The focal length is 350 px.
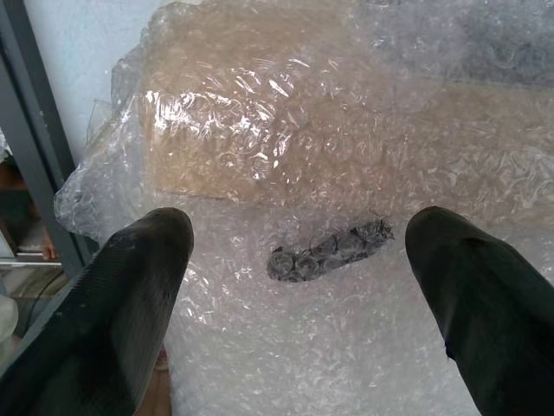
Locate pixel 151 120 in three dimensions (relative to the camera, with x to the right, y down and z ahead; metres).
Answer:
(-0.048, -0.034, 0.131)

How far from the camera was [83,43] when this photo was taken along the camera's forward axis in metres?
0.593

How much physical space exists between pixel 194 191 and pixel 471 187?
0.345 feet

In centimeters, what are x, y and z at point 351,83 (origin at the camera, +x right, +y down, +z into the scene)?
(2.5, -4.3, 11.9)

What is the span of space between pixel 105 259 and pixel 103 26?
65.4cm

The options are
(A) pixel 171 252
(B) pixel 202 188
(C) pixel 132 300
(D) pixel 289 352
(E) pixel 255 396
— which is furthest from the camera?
(E) pixel 255 396

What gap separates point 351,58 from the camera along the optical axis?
11.8cm

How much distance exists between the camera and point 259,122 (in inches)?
4.88

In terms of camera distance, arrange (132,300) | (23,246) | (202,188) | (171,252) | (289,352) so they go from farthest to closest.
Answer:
(23,246) > (289,352) > (202,188) > (171,252) > (132,300)

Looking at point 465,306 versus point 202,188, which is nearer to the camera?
point 465,306

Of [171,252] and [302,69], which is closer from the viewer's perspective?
[171,252]

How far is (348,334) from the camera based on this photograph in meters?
0.161

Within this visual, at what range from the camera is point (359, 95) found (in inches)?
4.70

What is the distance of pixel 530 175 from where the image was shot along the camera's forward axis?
0.123 metres

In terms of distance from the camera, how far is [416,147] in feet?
0.402

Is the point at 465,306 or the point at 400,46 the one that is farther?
the point at 400,46

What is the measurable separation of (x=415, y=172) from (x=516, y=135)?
0.120 ft

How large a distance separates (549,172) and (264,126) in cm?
10.2

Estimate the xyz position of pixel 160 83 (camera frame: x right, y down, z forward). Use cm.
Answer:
(-4.3, -4.6, 12.8)

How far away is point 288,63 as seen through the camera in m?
0.119

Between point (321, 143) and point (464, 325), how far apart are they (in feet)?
0.243

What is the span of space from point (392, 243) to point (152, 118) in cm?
10.3

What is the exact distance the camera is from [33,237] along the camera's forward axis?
908 mm
